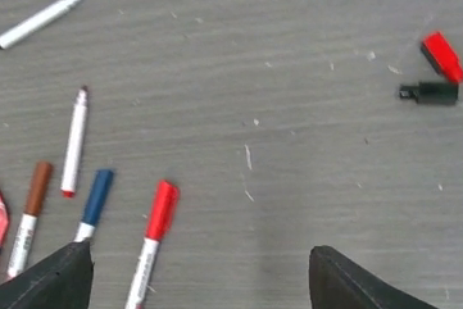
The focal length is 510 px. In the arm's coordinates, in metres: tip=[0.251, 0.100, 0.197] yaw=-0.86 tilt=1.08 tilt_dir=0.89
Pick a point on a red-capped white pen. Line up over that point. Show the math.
Red-capped white pen: pixel (143, 271)
Going straight down, the gripper lands at: (295, 270)
Gap right in the image: about -0.103 m
Gap up in the image: about 0.000 m
Image right, in the arm's axes = (cos(yaw), sin(yaw)) = (cos(-0.86), sin(-0.86)) = (0.652, -0.758)
Image up, in the arm's axes = (-sin(yaw), cos(yaw)) = (0.758, 0.652)
Move = gap right * image right + gap up * image up = -0.103 * (0.652, -0.758) + 0.000 * (0.758, 0.652) = (-0.067, 0.078) m
Goal = tip + move = (0.251, 0.100) + (-0.067, 0.078) = (0.184, 0.178) m
Length of the move = sqrt((-0.067)^2 + 0.078^2) = 0.103 m
Lined up already (within 0.02 m)? 0.103 >= 0.02, so no
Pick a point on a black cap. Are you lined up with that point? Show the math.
Black cap: pixel (429, 92)
Going straight down, the gripper lands at: (295, 270)
Gap right in the image: about 0.087 m
Gap up in the image: about 0.106 m
Image right, in the arm's axes = (cos(yaw), sin(yaw)) = (cos(-0.86), sin(-0.86)) = (0.652, -0.758)
Image up, in the arm's axes = (-sin(yaw), cos(yaw)) = (0.758, 0.652)
Move = gap right * image right + gap up * image up = 0.087 * (0.652, -0.758) + 0.106 * (0.758, 0.652) = (0.137, 0.003) m
Goal = tip + move = (0.251, 0.100) + (0.137, 0.003) = (0.388, 0.103) m
Length of the move = sqrt(0.137^2 + 0.003^2) = 0.137 m
Lined up (within 0.02 m)? 0.137 >= 0.02, so no
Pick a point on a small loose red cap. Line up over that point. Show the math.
Small loose red cap: pixel (441, 57)
Going straight down, the gripper lands at: (295, 270)
Gap right in the image: about 0.096 m
Gap up in the image: about 0.127 m
Image right, in the arm's axes = (cos(yaw), sin(yaw)) = (cos(-0.86), sin(-0.86)) = (0.652, -0.758)
Image up, in the arm's axes = (-sin(yaw), cos(yaw)) = (0.758, 0.652)
Move = gap right * image right + gap up * image up = 0.096 * (0.652, -0.758) + 0.127 * (0.758, 0.652) = (0.159, 0.010) m
Goal = tip + move = (0.251, 0.100) + (0.159, 0.010) = (0.410, 0.110) m
Length of the move = sqrt(0.159^2 + 0.010^2) = 0.159 m
Lined up already (within 0.02 m)? 0.159 >= 0.02, so no
